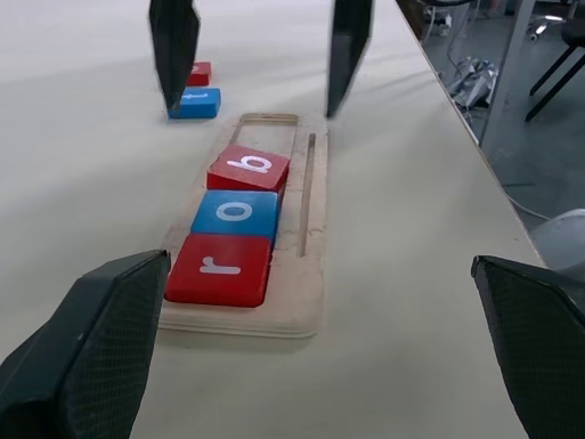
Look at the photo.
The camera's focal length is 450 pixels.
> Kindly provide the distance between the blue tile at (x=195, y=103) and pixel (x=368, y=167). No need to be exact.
0.10 m.
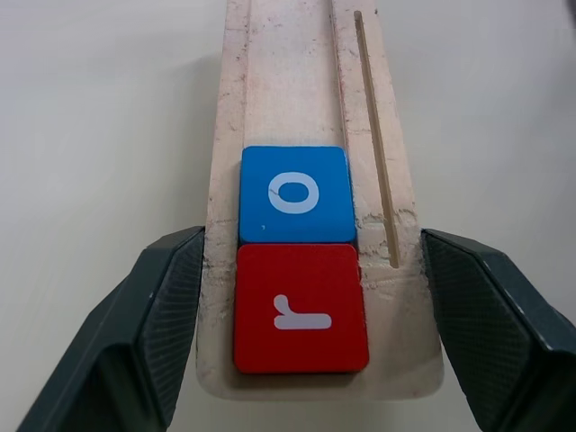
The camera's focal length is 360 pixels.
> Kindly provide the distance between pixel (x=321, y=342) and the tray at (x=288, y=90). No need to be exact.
0.08 m.
